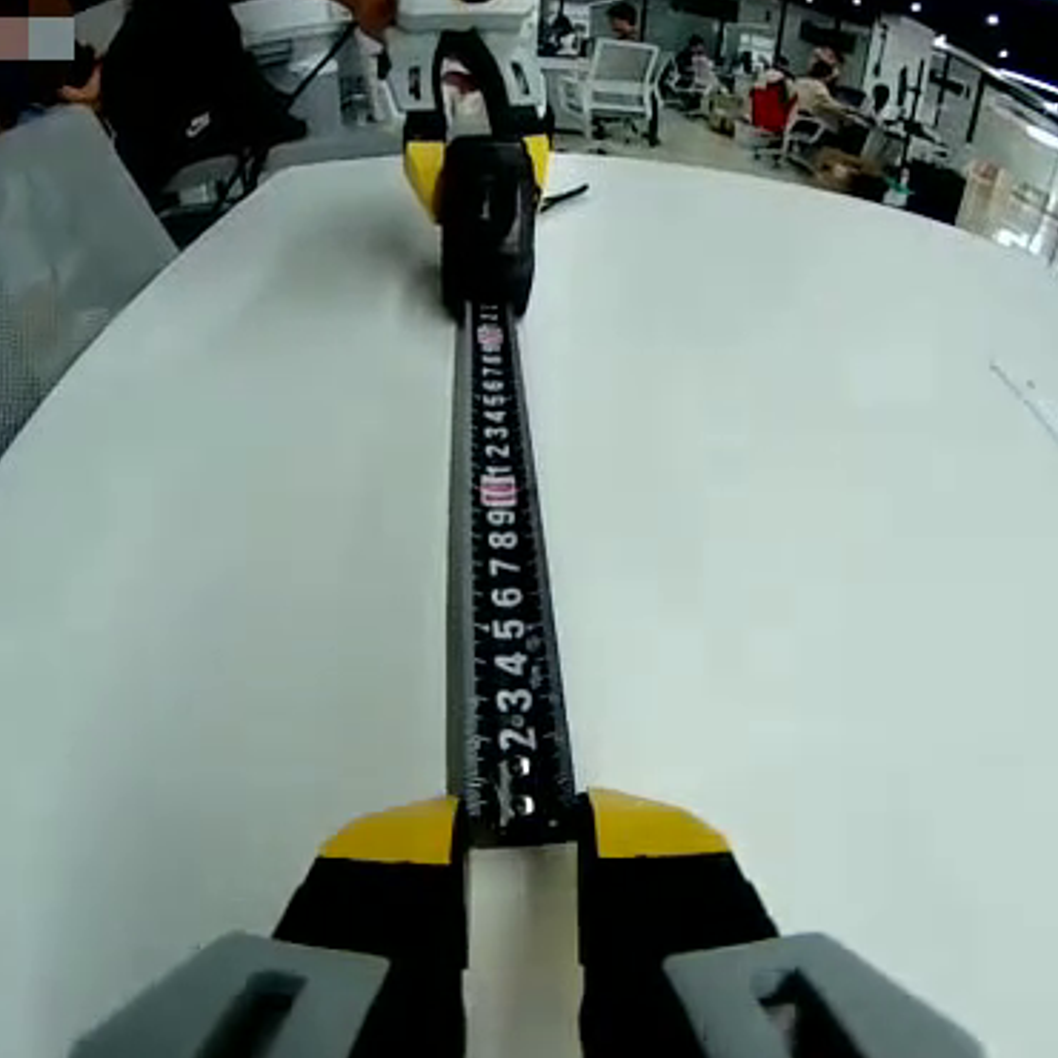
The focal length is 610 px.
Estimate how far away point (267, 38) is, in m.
1.002
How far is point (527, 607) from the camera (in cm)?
15.8
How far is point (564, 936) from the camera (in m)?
0.107
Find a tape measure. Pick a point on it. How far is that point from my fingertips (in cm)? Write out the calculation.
Where the fingertips would meet: at (550, 786), depth: about 12.5 cm
Tape measure: at (516, 784), depth: about 11.9 cm
Ahead = object depth - fingertip depth = 11.9 - 12.5 = -0.6 cm
Right of the fingertips: about -0.8 cm
Down from the fingertips: about -0.3 cm
Straight-line distance = sqrt(ahead^2 + right^2 + down^2) = sqrt((-0.6)^2 + (-0.8)^2 + (-0.3)^2) = 1.0 cm
